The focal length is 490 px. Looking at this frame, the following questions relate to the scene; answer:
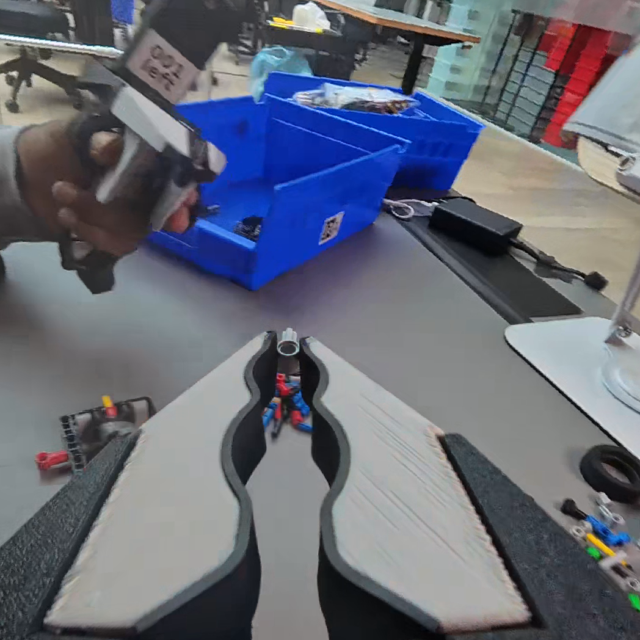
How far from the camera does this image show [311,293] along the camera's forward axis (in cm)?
48.8

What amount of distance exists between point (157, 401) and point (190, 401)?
0.787 ft

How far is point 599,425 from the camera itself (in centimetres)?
39.9

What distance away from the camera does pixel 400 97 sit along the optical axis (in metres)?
0.839

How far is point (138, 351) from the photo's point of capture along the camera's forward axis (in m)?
0.363

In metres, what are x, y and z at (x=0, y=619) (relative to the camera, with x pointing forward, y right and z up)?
(0.056, -0.041, -0.039)

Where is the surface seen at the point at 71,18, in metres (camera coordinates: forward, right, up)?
(2.955, -1.412, 1.653)

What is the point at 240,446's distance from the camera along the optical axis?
94 mm

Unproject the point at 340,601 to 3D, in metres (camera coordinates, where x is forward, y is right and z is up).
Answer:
(0.068, 0.003, -0.042)

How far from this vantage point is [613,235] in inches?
125.19

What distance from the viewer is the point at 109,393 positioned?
0.320m

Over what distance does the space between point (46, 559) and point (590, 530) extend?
0.324 metres

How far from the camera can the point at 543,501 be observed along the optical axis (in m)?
0.317

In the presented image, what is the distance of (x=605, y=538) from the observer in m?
0.296
